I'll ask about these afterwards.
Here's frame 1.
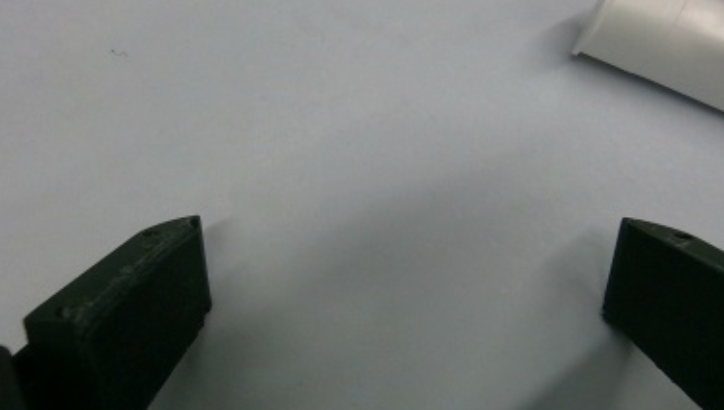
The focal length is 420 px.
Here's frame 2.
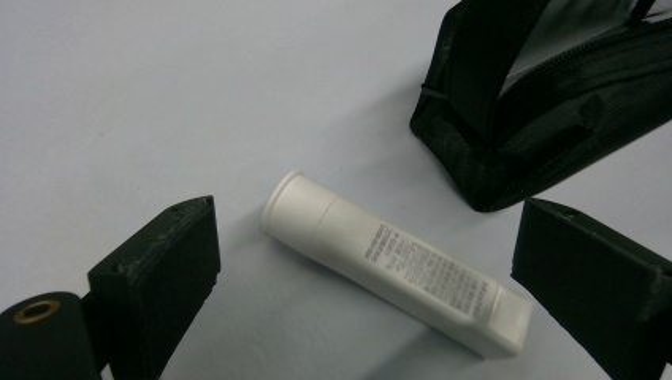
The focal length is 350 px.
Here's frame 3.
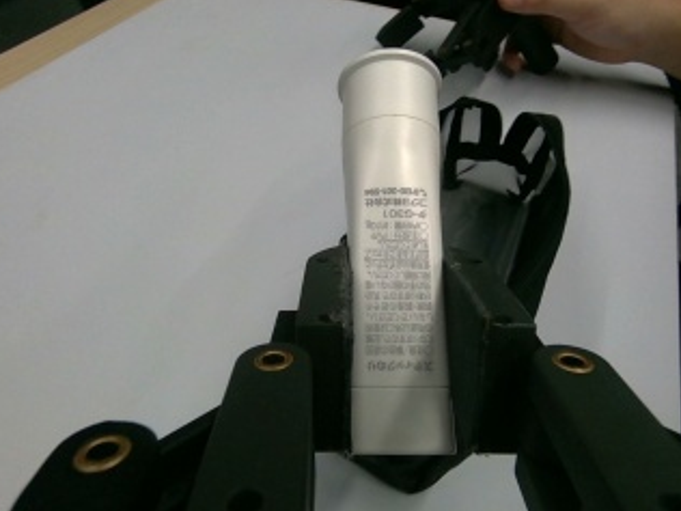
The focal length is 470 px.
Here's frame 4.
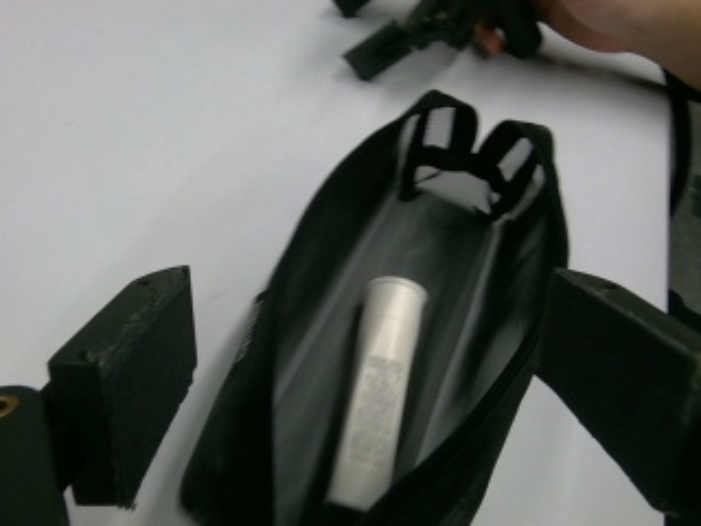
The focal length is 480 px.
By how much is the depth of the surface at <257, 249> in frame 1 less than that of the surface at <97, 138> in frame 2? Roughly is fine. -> 5 centimetres
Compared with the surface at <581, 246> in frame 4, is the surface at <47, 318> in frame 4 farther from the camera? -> No
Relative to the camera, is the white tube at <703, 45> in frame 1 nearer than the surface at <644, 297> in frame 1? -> No
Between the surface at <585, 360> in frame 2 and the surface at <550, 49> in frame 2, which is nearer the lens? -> The surface at <585, 360> in frame 2
